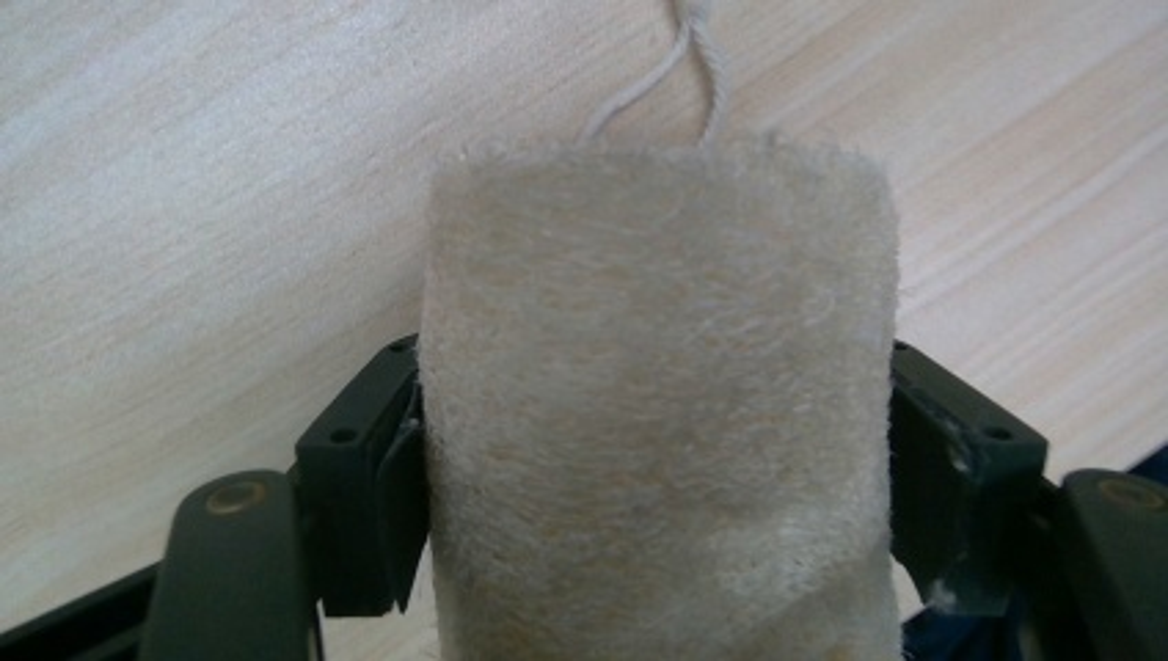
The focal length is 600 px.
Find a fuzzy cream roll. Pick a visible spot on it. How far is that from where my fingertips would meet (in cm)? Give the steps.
Where the fingertips would meet: at (635, 370), depth: about 11.4 cm
Fuzzy cream roll: at (657, 414), depth: about 6.3 cm
Forward = object depth - fingertip depth = 6.3 - 11.4 = -5.1 cm
Right of the fingertips: about -0.2 cm
Down from the fingertips: about 0.1 cm
Distance = sqrt(forward^2 + right^2 + down^2) = sqrt((-5.1)^2 + (-0.2)^2 + 0.1^2) = 5.1 cm
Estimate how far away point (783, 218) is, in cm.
6.2
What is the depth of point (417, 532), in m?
0.078
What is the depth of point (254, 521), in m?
0.061
